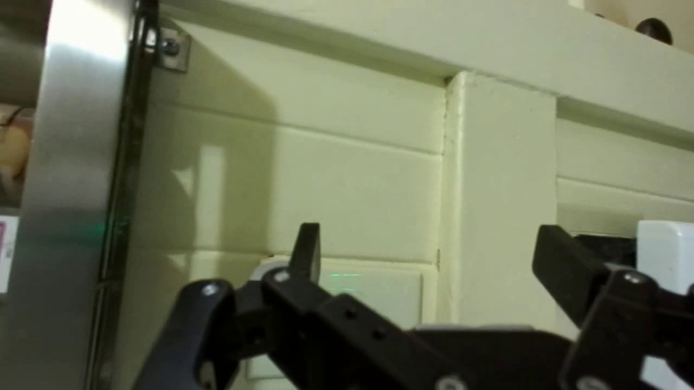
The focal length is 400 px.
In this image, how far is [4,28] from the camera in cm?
18.6

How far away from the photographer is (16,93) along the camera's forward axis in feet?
0.605

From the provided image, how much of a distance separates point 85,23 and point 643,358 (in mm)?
195

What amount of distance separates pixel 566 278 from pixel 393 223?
6.05 inches

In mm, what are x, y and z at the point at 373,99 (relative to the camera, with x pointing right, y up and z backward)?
(17, 70, -286)

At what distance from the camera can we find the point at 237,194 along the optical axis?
244mm

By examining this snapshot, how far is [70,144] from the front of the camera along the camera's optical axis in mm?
141

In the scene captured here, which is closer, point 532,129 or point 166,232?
point 166,232

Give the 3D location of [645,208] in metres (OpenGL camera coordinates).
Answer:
(0.293, -0.012, -0.395)

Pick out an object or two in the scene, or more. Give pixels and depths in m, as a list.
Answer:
- wall [352, 189]: 0.274 m
- switch plate [380, 293]: 0.272 m

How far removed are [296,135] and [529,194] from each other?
0.188m

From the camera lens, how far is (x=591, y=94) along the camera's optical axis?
35.0 cm

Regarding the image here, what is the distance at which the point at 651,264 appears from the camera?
323 mm

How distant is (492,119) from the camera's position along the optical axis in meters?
0.306

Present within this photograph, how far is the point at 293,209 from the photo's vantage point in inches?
10.10

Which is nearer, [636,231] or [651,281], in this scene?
[651,281]

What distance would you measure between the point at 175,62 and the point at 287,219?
0.376 ft

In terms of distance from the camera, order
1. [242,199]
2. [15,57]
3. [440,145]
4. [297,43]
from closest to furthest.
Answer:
[15,57] < [242,199] < [297,43] < [440,145]
